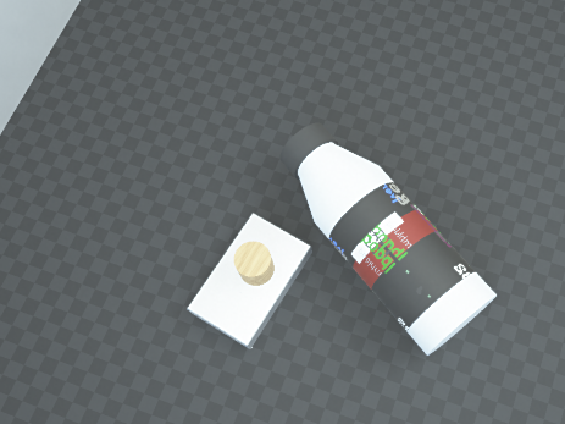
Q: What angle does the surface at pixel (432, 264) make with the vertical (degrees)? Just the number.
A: 82
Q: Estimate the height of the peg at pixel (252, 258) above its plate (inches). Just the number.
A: 0.7
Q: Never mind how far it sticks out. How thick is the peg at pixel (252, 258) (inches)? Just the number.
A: 0.7
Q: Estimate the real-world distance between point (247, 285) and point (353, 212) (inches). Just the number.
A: 2.8
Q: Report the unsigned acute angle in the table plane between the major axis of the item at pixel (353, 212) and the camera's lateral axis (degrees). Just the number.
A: 53
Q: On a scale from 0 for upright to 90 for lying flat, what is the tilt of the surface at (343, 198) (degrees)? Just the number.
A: 69
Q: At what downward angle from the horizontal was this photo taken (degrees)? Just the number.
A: 68
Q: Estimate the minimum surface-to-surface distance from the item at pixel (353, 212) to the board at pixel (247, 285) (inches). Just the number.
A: 0.4
